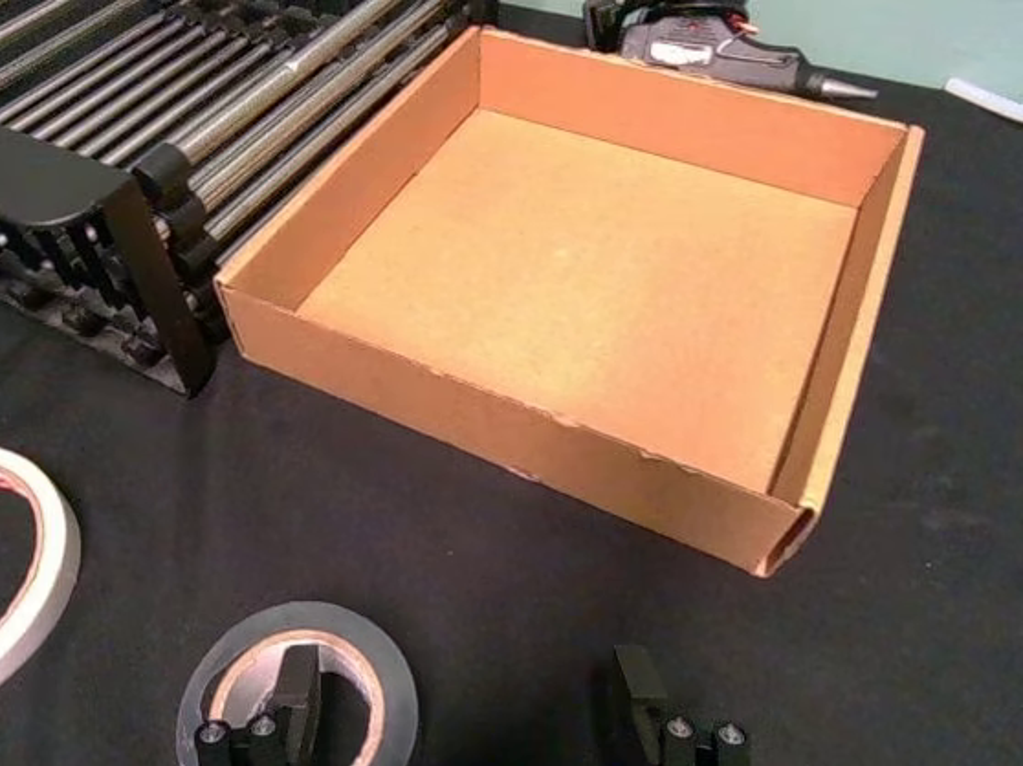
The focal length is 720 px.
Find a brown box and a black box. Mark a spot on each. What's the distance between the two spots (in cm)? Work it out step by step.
Brown box: pixel (492, 413), depth ≈ 22.2 cm
Black box: pixel (17, 175), depth ≈ 20.2 cm
Difference in the image plane ≈ 15.1 cm
Depth difference = 22.2 - 20.2 = 2.0 cm
Total distance = sqrt(difference in the image plane^2 + depth difference^2) = sqrt(15.1^2 + 2.0^2) = 15.2 cm
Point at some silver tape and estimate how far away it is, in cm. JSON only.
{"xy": [395, 669], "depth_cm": 19.0}
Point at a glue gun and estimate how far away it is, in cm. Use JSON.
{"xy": [712, 44], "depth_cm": 34.7}
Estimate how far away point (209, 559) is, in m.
0.227
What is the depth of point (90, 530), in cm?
23.5
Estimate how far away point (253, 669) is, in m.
0.192
